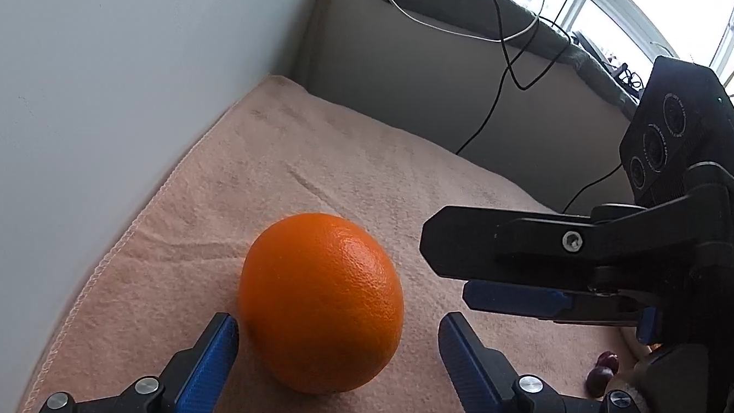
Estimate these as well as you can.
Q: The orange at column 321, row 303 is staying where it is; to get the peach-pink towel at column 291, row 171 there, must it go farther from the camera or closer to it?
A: closer
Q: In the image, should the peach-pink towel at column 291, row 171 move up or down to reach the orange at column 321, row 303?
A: down
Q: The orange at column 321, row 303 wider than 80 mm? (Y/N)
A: N
